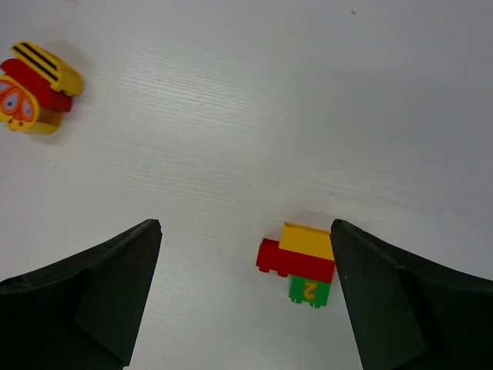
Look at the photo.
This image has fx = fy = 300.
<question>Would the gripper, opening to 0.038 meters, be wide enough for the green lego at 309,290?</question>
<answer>Yep.</answer>
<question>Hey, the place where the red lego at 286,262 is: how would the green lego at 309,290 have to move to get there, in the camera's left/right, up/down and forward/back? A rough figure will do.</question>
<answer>Left by 0.02 meters; up by 0.02 meters; forward by 0.00 meters.</answer>
